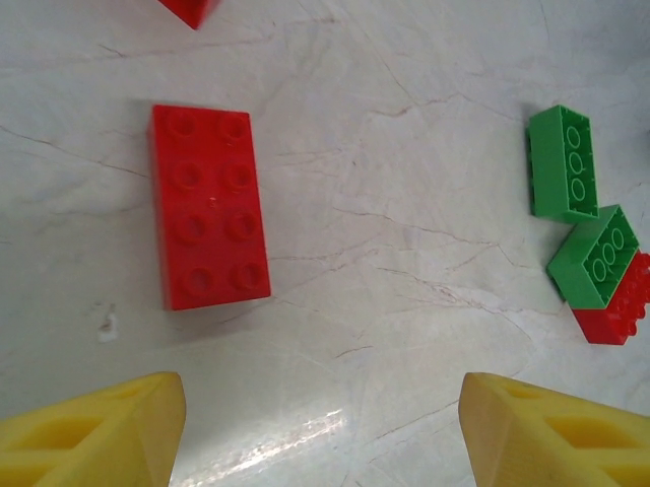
- Of the red brick at (208, 206) and the green brick at (564, 178), is the latter farther from the camera? True or false?
- true
- Which is closer to the camera if you compare the surface at (228, 164) and the surface at (530, 398)?
- the surface at (530, 398)
- From where this photo was taken, how far away is the surface at (475, 448)?
- around 3.4 inches
- The green brick at (564, 178) is how far from the red brick at (208, 206)?
- around 7.7 inches
- How far apart are the surface at (283, 316) and the surface at (228, 164) in real space, point to point?
- around 2.4 inches
